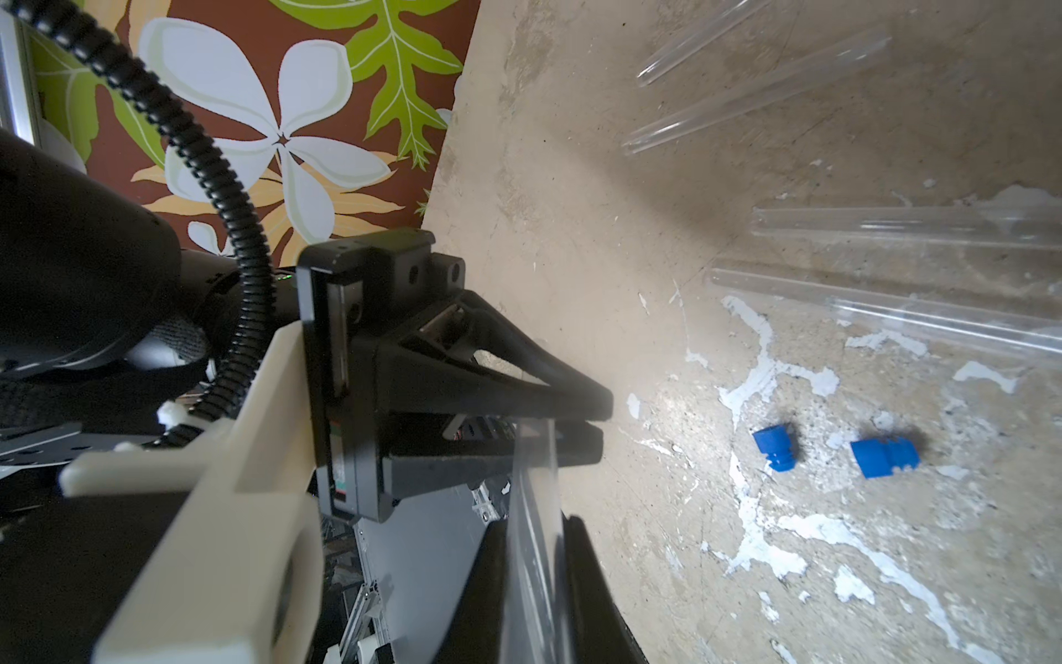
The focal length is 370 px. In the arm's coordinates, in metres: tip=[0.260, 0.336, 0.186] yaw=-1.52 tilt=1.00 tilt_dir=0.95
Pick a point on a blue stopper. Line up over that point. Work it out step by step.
Blue stopper: pixel (772, 439)
Spot straight below the gripper: (531, 543)
Offset right in the image ≈ 0.002 m
Offset up in the image ≈ 0.007 m
Image right, in the arm's axes = (cos(yaw), sin(yaw)) = (cos(-1.52), sin(-1.52)) = (0.051, -0.999)
Image up, in the arm's axes = (-sin(yaw), cos(yaw)) = (0.999, 0.051)
Move = offset right × image right + offset up × image up = 0.002 × (0.051, -0.999) + 0.007 × (0.999, 0.051) = (0.007, -0.002) m
Goal = tip + move = (0.260, 0.336) + (0.007, -0.002) = (0.267, 0.334) m
Distance to move = √(0.007² + (-0.002)²) = 0.007 m
Lined up before moving (within 0.02 m)? 0.007 < 0.02, so yes
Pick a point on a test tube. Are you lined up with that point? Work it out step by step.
Test tube: pixel (860, 51)
Spot straight below the gripper: (531, 543)
Offset right in the image ≈ 0.047 m
Offset up in the image ≈ 0.187 m
Image right, in the arm's axes = (cos(yaw), sin(yaw)) = (cos(-1.52), sin(-1.52)) = (0.051, -0.999)
Image up, in the arm's axes = (-sin(yaw), cos(yaw)) = (0.999, 0.051)
Move = offset right × image right + offset up × image up = 0.047 × (0.051, -0.999) + 0.187 × (0.999, 0.051) = (0.189, -0.037) m
Goal = tip + move = (0.260, 0.336) + (0.189, -0.037) = (0.449, 0.299) m
Distance to move = √(0.189² + (-0.037)²) = 0.193 m
Lined up (within 0.02 m)? 0.193 ≥ 0.02, so no
